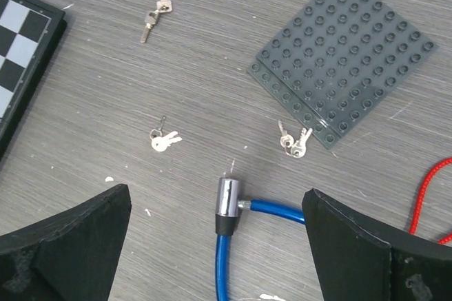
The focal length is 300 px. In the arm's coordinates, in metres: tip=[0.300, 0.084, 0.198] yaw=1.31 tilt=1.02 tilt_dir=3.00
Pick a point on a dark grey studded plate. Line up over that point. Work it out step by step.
Dark grey studded plate: at (343, 54)
Going straight down, the gripper lands at: (251, 195)
Error right in the image: about 0.099 m
Error up in the image: about 0.144 m
Image right, in the arm's axes = (cos(yaw), sin(yaw)) = (cos(1.31), sin(1.31)) = (0.258, 0.966)
Image up, in the arm's axes = (-sin(yaw), cos(yaw)) = (-0.966, 0.258)
Move = error right * image right + error up * image up = 0.099 * (0.258, 0.966) + 0.144 * (-0.966, 0.258) = (-0.114, 0.133) m
Target = tip + move = (0.300, 0.084) + (-0.114, 0.133) = (0.186, 0.217) m
Distance to move = sqrt((-0.114)^2 + 0.133^2) = 0.175 m
Already lined up (within 0.02 m)? 0.175 >= 0.02, so no
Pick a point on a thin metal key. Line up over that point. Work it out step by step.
Thin metal key: at (298, 147)
Going straight down, the gripper lands at: (251, 195)
Error right in the image: about 0.052 m
Error up in the image: about 0.051 m
Image right, in the arm's axes = (cos(yaw), sin(yaw)) = (cos(1.31), sin(1.31)) = (0.258, 0.966)
Image up, in the arm's axes = (-sin(yaw), cos(yaw)) = (-0.966, 0.258)
Move = error right * image right + error up * image up = 0.052 * (0.258, 0.966) + 0.051 * (-0.966, 0.258) = (-0.036, 0.063) m
Target = tip + move = (0.300, 0.084) + (-0.036, 0.063) = (0.264, 0.147) m
Distance to move = sqrt((-0.036)^2 + 0.063^2) = 0.073 m
Already lined up (within 0.02 m)? 0.073 >= 0.02, so no
